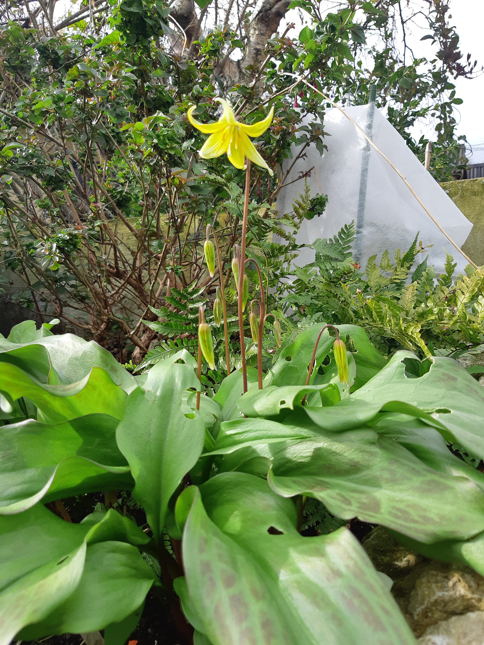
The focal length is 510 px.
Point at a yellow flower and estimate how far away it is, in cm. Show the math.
Pixel: (232, 137)
Edges: (188, 120), (272, 172)
Size in the image = sqrt((272 - 188)^2 + (172 - 120)^2) = 99 px
Physical size ≈ 6.6 cm
Depth = focal length * physical size / size in the image = 510 * 6.6 / 99 = 34.0 cm
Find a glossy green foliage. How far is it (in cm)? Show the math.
Pixel: (161, 436)
Edges: (156, 540), (172, 357)
Size in the image = sqrt((172 - 156)^2 + (540 - 357)^2) = 184 px
Physical size ≈ 10.9 cm
Depth = focal length * physical size / size in the image = 510 * 10.9 / 184 = 30.2 cm
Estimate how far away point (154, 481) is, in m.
0.295
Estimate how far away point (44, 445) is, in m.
0.304
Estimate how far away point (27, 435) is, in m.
0.300
